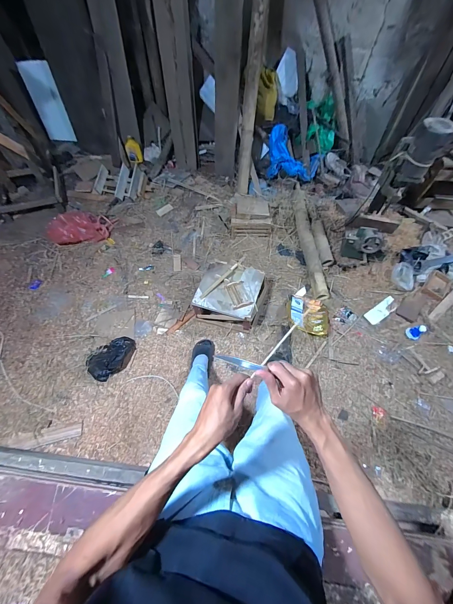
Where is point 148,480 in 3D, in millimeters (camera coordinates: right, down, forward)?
(-109, 248, 357)

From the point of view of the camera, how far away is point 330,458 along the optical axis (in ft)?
1.27

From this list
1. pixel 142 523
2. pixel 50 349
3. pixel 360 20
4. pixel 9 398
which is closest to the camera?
pixel 142 523

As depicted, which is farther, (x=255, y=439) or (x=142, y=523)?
(x=255, y=439)

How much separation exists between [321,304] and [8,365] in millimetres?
1537

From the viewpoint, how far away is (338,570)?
1.650ft

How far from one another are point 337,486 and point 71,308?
54.97 inches

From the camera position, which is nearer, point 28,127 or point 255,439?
point 255,439

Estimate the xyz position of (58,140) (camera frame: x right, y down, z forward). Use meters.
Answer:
(-1.315, -1.262, 2.003)

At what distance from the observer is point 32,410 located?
1058mm

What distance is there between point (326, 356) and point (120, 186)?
171.3 centimetres

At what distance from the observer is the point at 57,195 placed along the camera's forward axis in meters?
1.73

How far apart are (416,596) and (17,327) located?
1.56 metres

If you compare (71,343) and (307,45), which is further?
(307,45)

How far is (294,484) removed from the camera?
1.638 feet

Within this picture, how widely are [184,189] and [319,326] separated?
1331 millimetres

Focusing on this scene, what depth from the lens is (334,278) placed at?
4.895ft

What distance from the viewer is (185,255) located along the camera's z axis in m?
1.61

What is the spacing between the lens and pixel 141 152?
1.89 m

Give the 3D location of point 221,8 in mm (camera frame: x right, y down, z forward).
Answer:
(-25, -1617, 1408)

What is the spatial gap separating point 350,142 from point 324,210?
1.837 ft

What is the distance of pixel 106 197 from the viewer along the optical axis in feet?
5.87

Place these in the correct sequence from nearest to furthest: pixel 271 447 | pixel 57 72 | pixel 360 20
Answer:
pixel 271 447 → pixel 360 20 → pixel 57 72
